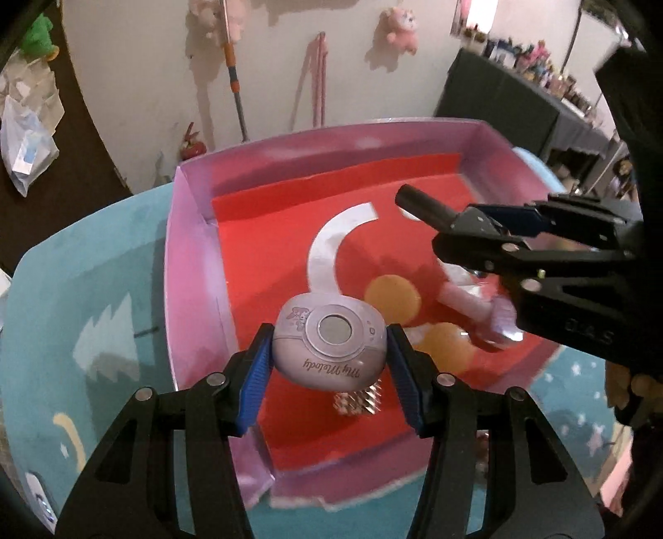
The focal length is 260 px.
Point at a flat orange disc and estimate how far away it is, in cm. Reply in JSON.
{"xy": [392, 294], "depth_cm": 16.7}
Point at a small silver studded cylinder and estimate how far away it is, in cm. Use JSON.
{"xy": [359, 400], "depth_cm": 12.3}
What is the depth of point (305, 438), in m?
0.130
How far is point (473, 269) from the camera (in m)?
0.109
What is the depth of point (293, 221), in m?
0.213
